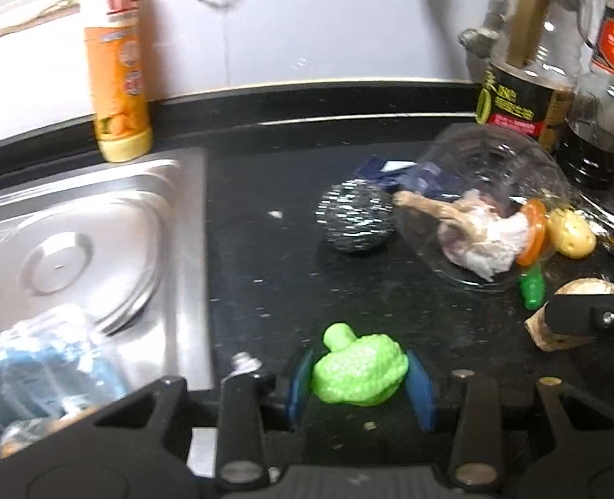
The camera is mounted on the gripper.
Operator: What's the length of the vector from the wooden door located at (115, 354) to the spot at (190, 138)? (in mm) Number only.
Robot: No wooden door in view.
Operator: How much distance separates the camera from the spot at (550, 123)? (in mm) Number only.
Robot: 347
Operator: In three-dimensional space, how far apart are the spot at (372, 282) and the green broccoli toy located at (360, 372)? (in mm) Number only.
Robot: 135
